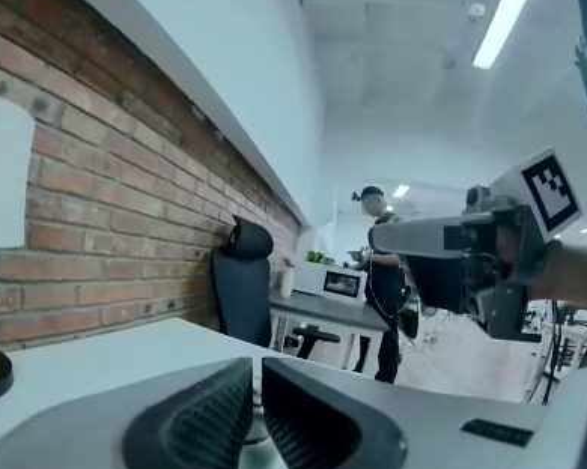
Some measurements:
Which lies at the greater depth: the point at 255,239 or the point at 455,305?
The point at 255,239, I'd say.

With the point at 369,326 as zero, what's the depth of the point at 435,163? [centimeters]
It's 138 cm deeper.

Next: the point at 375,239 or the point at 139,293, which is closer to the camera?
The point at 375,239, it seems.

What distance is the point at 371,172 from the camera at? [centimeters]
I'd say 268 cm.

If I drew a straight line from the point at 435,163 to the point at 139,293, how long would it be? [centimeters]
308 cm or so.

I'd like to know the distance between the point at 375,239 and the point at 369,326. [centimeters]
It's about 113 cm.

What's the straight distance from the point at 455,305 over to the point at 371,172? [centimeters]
Roughly 269 cm.

